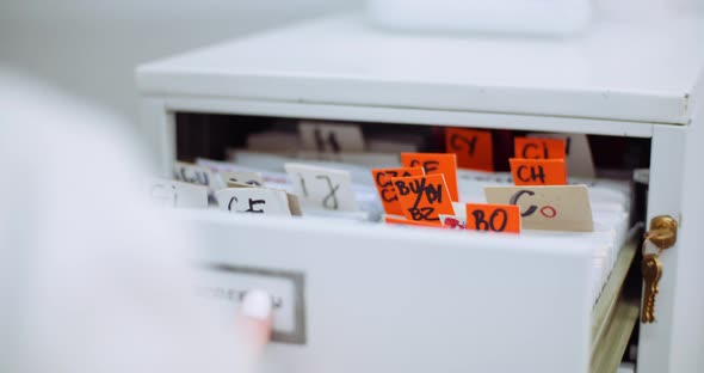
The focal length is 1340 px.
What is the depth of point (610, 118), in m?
1.133
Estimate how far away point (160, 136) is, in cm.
128.9
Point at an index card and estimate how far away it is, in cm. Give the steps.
Position in the image: (548, 206)
Edge pixels: (485, 193), (591, 214)
Apparent size = sqrt((591 - 485)^2 + (214 - 193)^2) = 108 px
Real size ≈ 8.5 cm
Distance = focal length * real size / apparent size = 1340 * 8.5 / 108 = 105.5 cm
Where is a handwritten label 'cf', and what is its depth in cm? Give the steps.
Position in the image: (253, 201)
Edge pixels: (216, 196), (288, 203)
Apparent size = sqrt((288 - 216)^2 + (203 - 196)^2) = 72 px
Real size ≈ 5.5 cm
Distance = focal length * real size / apparent size = 1340 * 5.5 / 72 = 102.4 cm
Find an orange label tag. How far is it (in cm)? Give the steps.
Position in the image: (424, 197)
Edge pixels: (391, 181), (454, 212)
Apparent size = sqrt((454 - 391)^2 + (212 - 181)^2) = 70 px
Real size ≈ 5.4 cm
Distance = focal length * real size / apparent size = 1340 * 5.4 / 70 = 103.4 cm
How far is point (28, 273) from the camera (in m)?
0.865
